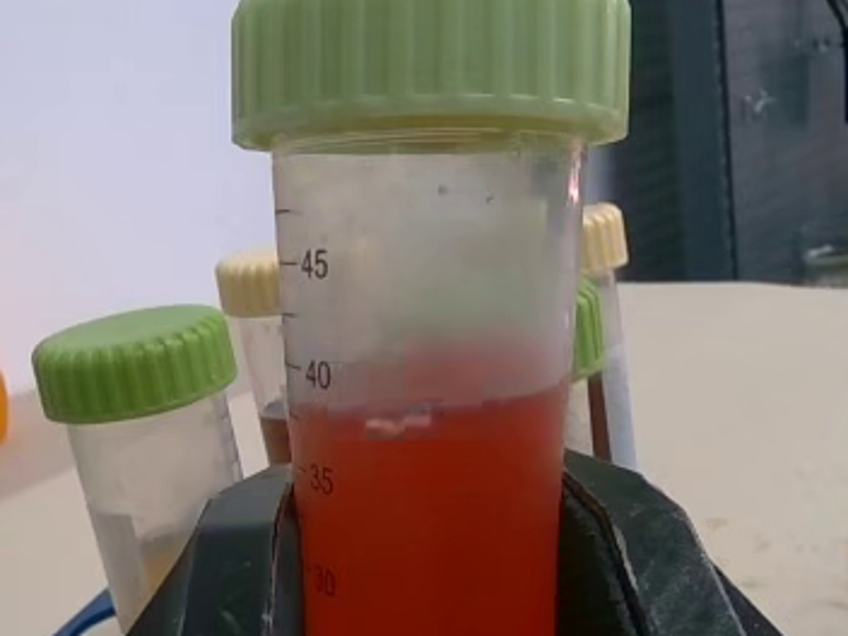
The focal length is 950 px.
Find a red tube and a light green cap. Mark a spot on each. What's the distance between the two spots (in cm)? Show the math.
Red tube: pixel (422, 548), depth ≈ 7.6 cm
Light green cap: pixel (427, 49), depth ≈ 6.5 cm
Gap across the image ≈ 3.6 cm
Depth gap = 7.6 − 6.5 = 1.1 cm
Distance = √(gap across the image² + depth gap²) = √(3.6² + 1.1²) = 3.8 cm
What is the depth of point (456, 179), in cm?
7.2
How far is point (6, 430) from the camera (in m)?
0.564
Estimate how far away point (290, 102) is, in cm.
7.0
